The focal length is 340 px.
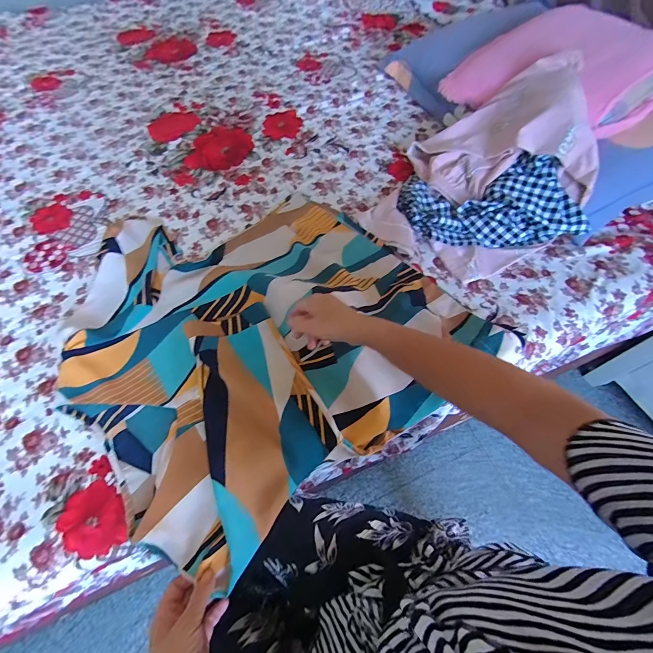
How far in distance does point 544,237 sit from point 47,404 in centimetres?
87.3

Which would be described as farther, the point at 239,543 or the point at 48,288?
the point at 48,288

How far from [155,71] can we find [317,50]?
19.75 inches

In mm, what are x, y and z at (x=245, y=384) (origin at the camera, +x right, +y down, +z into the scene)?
(-118, 84, 489)

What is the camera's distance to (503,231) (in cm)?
61.4

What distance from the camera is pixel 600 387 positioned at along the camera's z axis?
101.3 cm

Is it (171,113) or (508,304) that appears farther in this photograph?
(171,113)

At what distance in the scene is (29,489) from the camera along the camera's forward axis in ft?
1.40

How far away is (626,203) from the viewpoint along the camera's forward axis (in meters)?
0.84

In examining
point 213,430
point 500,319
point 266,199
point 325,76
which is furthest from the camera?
point 325,76

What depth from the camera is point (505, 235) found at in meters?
0.61

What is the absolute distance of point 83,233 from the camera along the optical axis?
0.65 metres

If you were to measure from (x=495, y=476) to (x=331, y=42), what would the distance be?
55.94 inches

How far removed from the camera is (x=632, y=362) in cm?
92.3

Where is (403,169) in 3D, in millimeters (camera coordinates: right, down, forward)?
(177, -358, 769)

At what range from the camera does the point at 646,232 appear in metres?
0.65

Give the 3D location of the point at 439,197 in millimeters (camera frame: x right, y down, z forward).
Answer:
(233, -266, 692)

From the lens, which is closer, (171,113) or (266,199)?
(266,199)

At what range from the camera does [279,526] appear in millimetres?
449

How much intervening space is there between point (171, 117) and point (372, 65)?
0.61 metres

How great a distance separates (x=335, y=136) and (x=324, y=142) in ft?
0.12

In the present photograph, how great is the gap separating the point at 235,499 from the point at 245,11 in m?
1.60

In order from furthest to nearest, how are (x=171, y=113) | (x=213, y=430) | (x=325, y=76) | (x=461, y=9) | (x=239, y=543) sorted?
(x=461, y=9), (x=325, y=76), (x=171, y=113), (x=213, y=430), (x=239, y=543)
